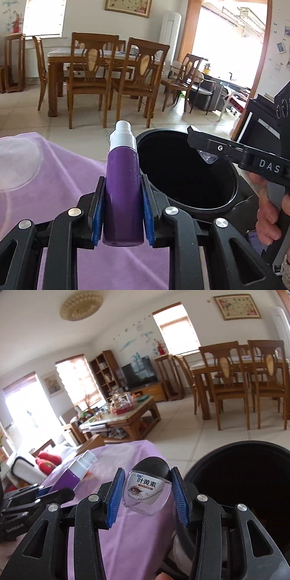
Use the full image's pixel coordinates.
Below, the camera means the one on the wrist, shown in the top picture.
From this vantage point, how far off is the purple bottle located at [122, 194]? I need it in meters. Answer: 0.096 meters.
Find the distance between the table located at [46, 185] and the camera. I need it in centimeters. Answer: 24.7 centimeters.
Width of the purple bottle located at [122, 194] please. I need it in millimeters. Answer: 23 millimeters.
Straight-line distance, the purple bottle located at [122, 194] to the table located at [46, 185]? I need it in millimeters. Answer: 201 millimeters.
